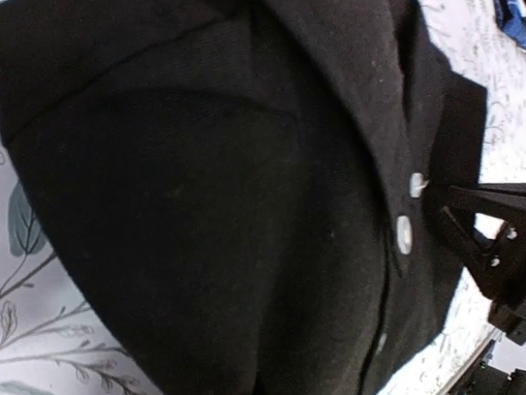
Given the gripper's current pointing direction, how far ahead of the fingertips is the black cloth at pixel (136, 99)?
2.9 centimeters in the pointing direction.
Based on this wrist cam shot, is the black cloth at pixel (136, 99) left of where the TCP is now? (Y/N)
Y.
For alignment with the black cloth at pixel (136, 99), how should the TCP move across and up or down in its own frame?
You'd move 2.2 centimeters to the left and 7.0 centimeters up.
